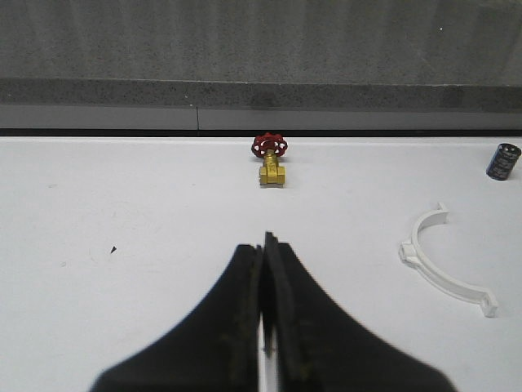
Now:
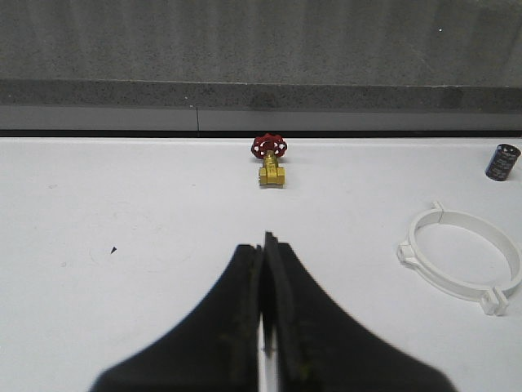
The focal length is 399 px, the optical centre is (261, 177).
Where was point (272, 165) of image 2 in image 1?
[272, 164]
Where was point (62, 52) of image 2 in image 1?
[61, 51]
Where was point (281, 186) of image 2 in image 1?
[282, 186]
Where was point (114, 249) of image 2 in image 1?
[114, 249]
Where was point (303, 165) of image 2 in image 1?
[304, 164]
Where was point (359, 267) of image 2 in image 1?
[359, 267]
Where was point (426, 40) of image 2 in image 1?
[427, 39]
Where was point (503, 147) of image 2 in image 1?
[504, 146]
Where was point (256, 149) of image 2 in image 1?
[256, 148]
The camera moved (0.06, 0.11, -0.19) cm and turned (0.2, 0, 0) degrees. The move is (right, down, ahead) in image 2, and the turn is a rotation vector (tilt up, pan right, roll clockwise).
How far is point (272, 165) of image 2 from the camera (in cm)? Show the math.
Match in image 1: (272, 164)
Lens distortion: small
With the camera's turn undone = (272, 164) rotated by (-0.2, 0, 0) degrees = (272, 165)
Disparity in x = 272 - 272 = 0 px, too small to triangulate
Depth by eye ≈ 54.7 cm
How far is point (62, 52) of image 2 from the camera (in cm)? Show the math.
Match in image 1: (61, 51)
Lens distortion: small
With the camera's turn undone = (61, 51) rotated by (-0.2, 0, 0) degrees = (61, 53)
Disparity in x = 61 - 62 = -1 px, too small to triangulate
Depth by eye ≈ 62.6 cm
